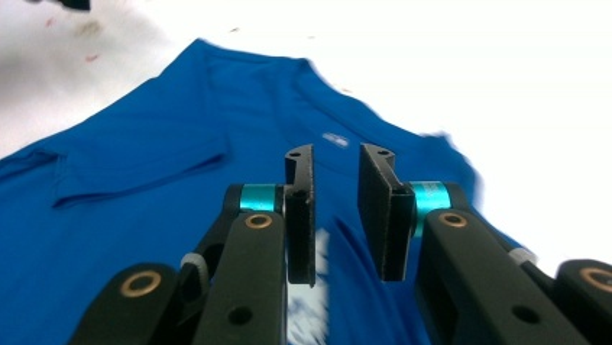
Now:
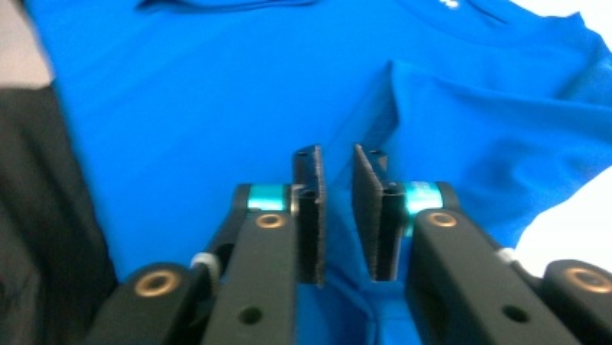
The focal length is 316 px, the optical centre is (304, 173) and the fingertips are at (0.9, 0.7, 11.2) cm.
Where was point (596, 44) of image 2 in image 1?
[461, 165]
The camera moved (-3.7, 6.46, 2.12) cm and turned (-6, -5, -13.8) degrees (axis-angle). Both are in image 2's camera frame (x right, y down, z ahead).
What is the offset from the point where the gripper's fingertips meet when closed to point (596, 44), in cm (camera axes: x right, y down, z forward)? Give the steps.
Same point in image 1: (461, 165)
Lens distortion: small
With the camera's turn undone = (461, 165) rotated by (6, 5, 13.8) degrees = (498, 174)
Parallax in y = 174 - 44 = 130 px
Pixels from centre = 174 - 173 = 1 px
Depth = (focal length * move down - pixels from centre * move ahead) / parallax = (316 * 6.46 - 1 * 2.12) / 130 = (2041.36 - 2.12) / 130 = 2039.24 / 130 = 15.7 cm
Right of the camera = (x - centre x) * depth / focal length = (596 - 304) * 15.7 / 316 = 14.5 cm
Down from the camera = (y - centre y) * depth / focal length = (44 - 173) * 15.7 / 316 = -6.4 cm
From the fingertips = (right, down, depth) - fingertips = (14.5, -6.4, 15.7) - (0.9, 0.7, 11.2) = (13.6, -7.1, 4.5) cm
Between the fingers? no
